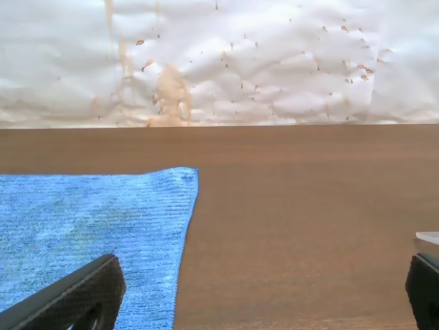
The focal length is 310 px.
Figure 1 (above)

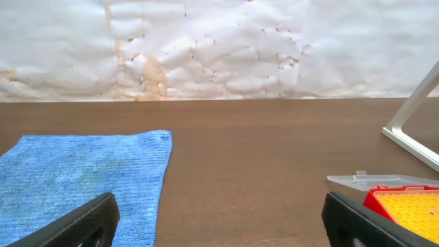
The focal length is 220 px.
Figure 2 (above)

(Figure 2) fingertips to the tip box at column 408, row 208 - 25.8 centimeters
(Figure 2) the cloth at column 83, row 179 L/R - left
